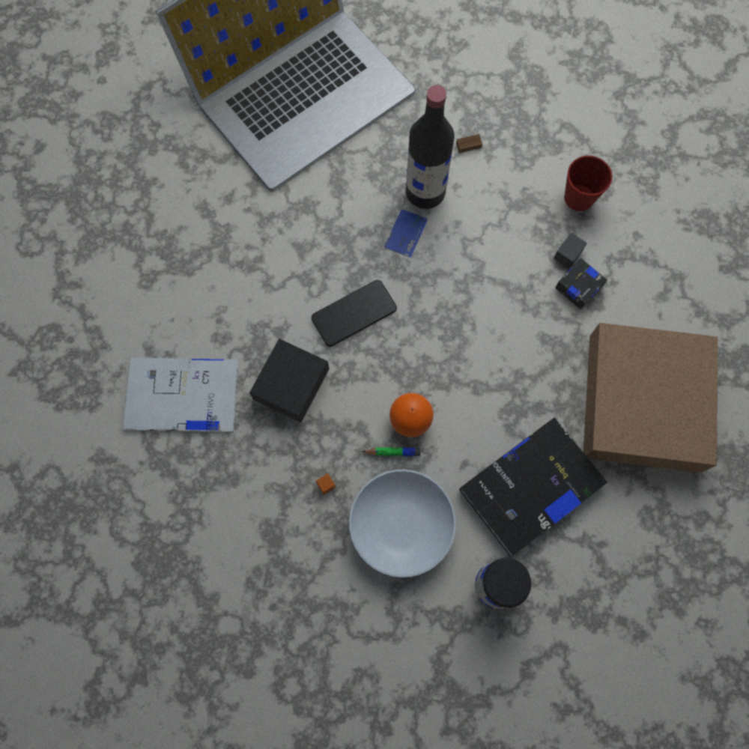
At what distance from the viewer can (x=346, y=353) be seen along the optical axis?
145.9 cm

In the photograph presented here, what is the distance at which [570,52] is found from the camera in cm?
163.6

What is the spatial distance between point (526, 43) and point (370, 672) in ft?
4.019

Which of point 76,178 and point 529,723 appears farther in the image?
point 76,178

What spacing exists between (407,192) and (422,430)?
46.2 centimetres

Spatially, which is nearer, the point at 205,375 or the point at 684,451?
the point at 684,451

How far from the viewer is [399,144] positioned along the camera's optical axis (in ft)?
5.177

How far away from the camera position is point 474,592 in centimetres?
134.2

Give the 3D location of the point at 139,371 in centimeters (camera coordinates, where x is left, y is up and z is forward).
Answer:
(41.2, 0.6, 144.2)

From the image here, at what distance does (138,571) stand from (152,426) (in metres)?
0.243

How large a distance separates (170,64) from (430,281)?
2.265ft

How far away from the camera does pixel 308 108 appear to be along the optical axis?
5.208ft

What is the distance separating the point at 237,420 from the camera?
4.676 feet

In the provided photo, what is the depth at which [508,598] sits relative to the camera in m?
1.233

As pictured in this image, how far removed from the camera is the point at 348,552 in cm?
136.1

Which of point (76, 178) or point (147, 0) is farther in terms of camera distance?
point (147, 0)

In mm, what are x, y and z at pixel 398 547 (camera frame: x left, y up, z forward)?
(-40, -287, 1359)
